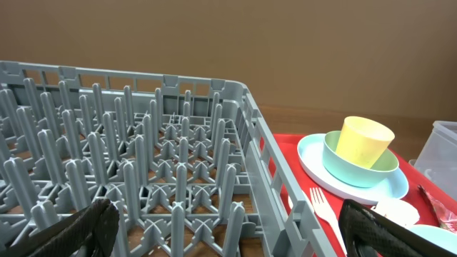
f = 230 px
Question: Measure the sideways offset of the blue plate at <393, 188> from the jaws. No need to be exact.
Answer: Around 27 cm to the right.

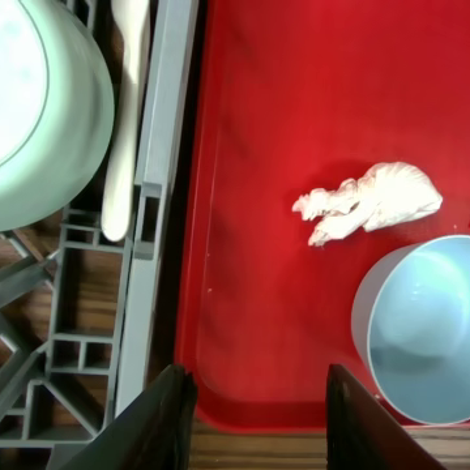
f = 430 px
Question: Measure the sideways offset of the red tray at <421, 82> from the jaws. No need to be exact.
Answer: Around 11 cm to the right.

